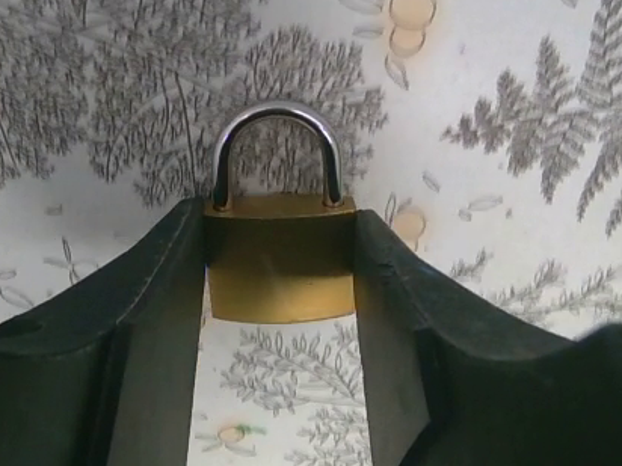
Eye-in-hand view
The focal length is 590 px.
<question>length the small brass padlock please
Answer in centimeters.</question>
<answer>Approximately 5.5cm</answer>
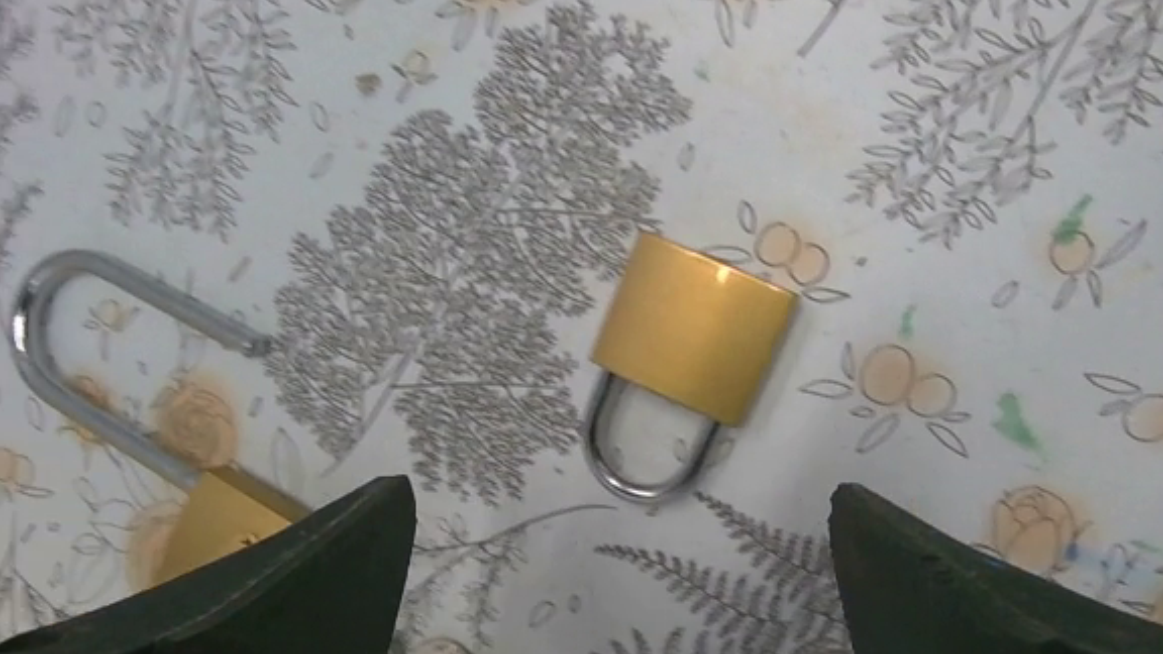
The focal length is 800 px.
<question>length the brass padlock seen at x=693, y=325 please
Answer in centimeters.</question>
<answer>Approximately 5.9cm</answer>
